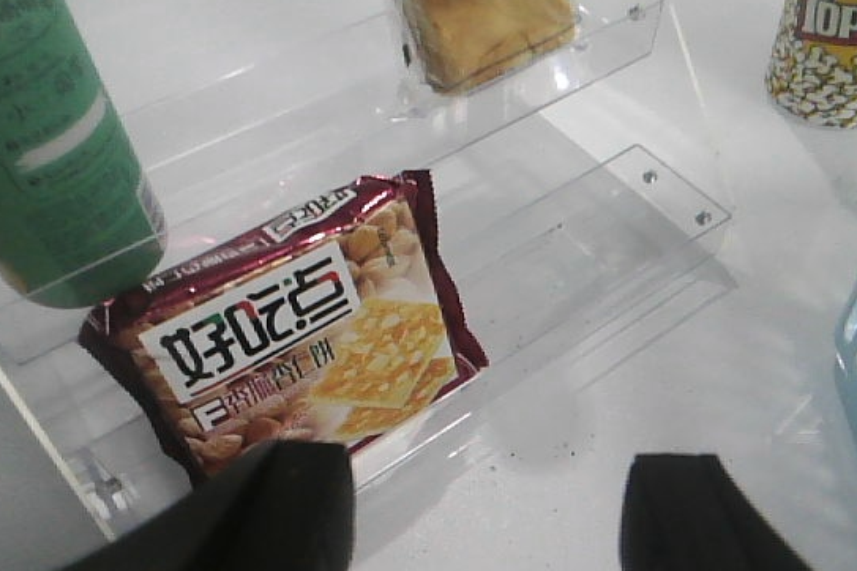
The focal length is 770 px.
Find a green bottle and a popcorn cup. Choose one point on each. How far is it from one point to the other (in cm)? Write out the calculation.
Green bottle: pixel (74, 213), depth ≈ 27.6 cm
Popcorn cup: pixel (846, 26), depth ≈ 46.8 cm
Offset in the image plane ≈ 38.5 cm
Depth offset = 46.8 - 27.6 = 19.2 cm
Straight-line distance = sqrt(offset in the image plane^2 + depth offset^2) = sqrt(38.5^2 + 19.2^2) = 43.0 cm
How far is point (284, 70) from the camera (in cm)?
56.9
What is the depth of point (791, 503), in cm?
37.2
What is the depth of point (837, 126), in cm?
52.8
